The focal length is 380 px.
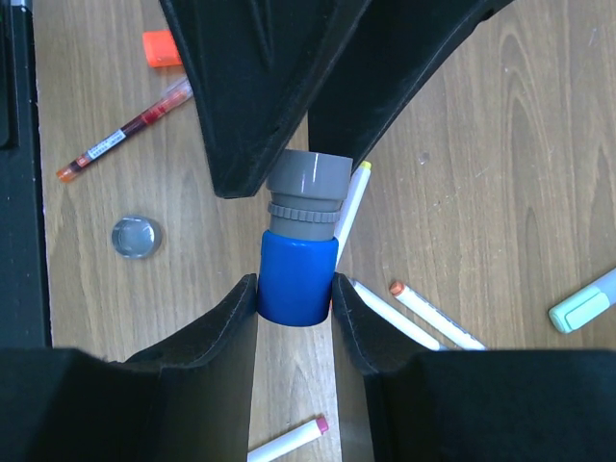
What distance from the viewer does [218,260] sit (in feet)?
0.977

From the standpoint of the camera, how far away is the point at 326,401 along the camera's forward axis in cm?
30.2

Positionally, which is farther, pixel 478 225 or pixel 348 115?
pixel 478 225

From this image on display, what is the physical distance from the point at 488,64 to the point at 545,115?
0.068 m

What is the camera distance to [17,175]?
28.4cm

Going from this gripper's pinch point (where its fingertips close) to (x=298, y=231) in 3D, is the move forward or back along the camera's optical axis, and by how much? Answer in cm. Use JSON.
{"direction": "back", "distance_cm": 2.5}

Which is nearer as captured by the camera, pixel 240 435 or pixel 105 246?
pixel 240 435

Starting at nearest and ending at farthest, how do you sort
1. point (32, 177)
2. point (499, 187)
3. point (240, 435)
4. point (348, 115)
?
point (240, 435), point (348, 115), point (32, 177), point (499, 187)

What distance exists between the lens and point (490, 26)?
0.326m

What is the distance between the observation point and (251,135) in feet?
0.303

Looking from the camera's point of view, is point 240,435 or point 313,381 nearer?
point 240,435

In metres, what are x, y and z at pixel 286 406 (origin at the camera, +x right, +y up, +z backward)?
(-0.019, -0.138, -0.300)

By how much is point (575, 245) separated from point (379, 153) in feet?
0.632

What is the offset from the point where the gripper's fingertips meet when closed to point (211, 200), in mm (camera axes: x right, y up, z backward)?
(-72, 45, -149)

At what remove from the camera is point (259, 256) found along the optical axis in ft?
0.986

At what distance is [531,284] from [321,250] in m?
0.275

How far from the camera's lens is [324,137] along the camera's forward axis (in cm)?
14.5

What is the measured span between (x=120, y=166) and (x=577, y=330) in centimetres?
40.7

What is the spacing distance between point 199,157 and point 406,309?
0.208m

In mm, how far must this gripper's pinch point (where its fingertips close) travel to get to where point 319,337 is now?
168

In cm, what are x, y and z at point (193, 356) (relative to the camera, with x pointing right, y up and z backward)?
(-2.3, -2.4, -7.4)

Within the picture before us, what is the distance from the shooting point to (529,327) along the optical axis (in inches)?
12.69

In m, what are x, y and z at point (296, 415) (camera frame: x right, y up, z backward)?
(-0.011, -0.146, -0.300)

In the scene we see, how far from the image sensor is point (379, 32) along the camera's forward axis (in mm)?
127

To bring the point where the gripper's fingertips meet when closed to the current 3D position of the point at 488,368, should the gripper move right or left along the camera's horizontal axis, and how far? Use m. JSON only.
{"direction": "right", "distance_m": 0.022}

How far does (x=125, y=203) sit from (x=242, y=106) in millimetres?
237

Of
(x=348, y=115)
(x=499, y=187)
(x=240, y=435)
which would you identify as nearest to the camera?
(x=240, y=435)
